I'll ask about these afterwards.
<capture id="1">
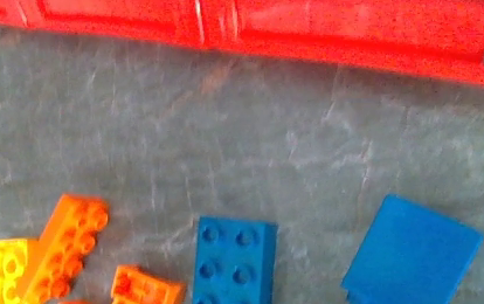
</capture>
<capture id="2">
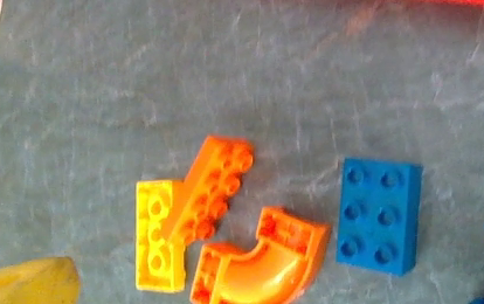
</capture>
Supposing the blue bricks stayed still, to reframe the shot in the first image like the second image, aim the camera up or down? down
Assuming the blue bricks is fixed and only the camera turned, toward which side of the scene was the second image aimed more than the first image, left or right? left
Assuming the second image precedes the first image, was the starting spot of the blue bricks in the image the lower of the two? no
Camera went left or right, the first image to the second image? left
